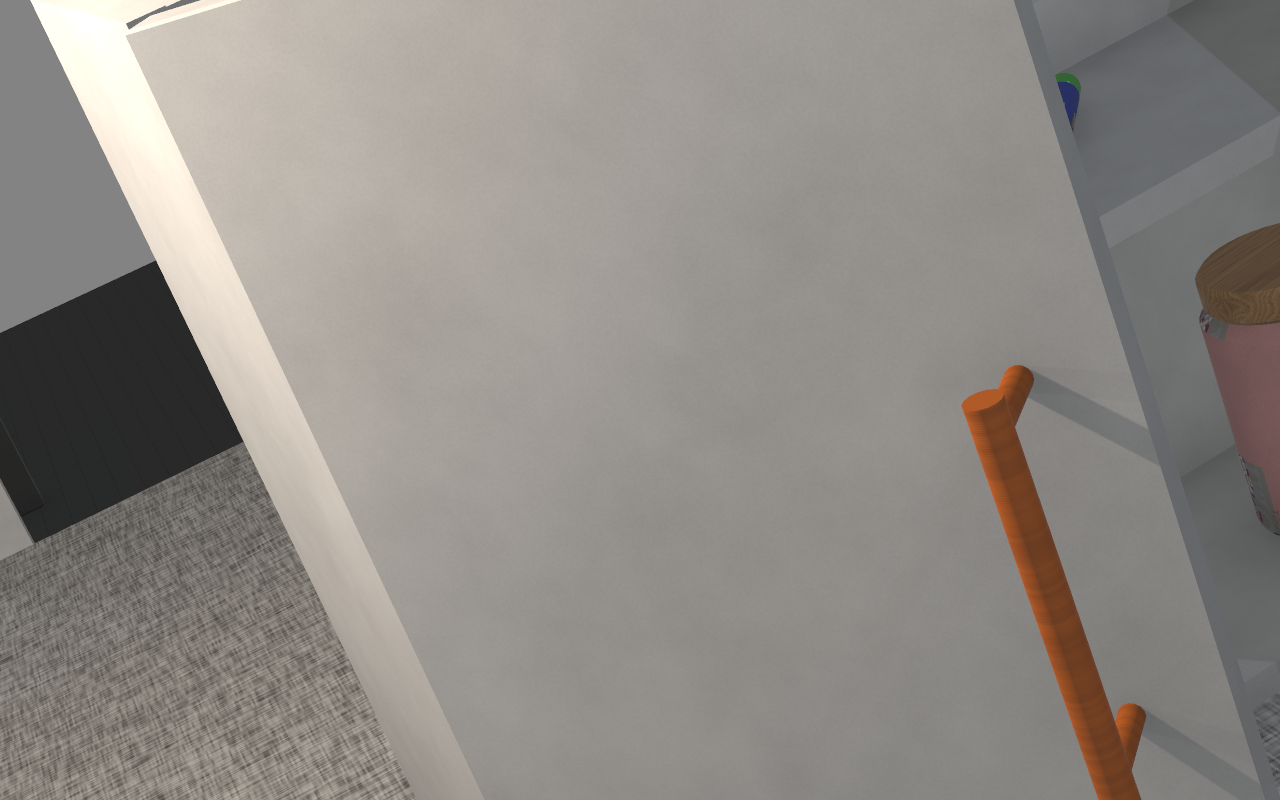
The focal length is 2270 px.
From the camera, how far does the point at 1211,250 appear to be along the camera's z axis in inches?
40.29

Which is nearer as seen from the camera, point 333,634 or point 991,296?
point 991,296

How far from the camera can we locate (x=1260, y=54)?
0.898 m

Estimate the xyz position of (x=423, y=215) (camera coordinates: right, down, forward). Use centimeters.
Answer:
(-6.1, -5.2, 63.5)

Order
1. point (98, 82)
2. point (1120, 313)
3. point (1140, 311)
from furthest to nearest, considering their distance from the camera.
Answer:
point (1140, 311)
point (98, 82)
point (1120, 313)

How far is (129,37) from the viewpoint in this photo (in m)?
0.641

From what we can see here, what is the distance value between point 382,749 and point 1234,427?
17.34 inches

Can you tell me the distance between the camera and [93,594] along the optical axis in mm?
1445

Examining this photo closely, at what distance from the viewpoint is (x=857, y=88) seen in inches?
22.47

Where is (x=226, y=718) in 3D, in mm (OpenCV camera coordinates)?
(-220, 170, 1211)

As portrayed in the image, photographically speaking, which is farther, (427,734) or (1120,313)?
(427,734)

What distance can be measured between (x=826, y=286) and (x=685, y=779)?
0.183 meters

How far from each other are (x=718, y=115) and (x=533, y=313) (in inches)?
3.41

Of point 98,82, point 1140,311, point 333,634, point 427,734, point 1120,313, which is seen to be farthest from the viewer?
point 333,634

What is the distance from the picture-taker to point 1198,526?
3.272ft

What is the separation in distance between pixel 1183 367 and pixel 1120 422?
1.497 ft

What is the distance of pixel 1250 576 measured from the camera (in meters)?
0.946

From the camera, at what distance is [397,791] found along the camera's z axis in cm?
107.3

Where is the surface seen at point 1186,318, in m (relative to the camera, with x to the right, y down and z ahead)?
(0.247, -0.037, 1.025)

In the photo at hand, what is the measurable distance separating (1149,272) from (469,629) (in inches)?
17.10

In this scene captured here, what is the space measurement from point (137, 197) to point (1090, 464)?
1.184 ft

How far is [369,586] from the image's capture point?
75.6cm

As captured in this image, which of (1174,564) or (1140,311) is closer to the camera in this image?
(1174,564)
